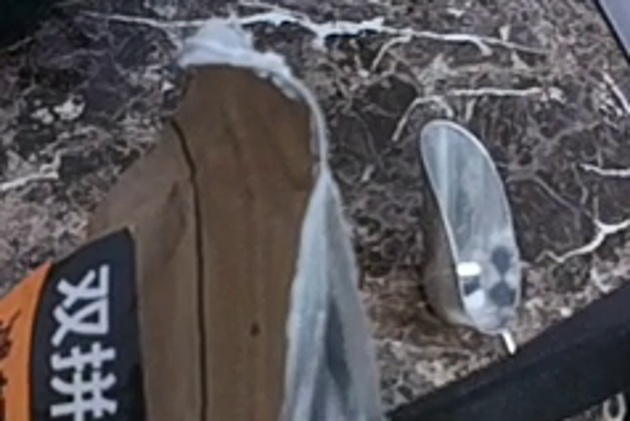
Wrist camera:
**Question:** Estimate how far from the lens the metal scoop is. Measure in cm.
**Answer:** 46.4 cm.

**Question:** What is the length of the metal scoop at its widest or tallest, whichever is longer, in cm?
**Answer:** 10.4 cm.

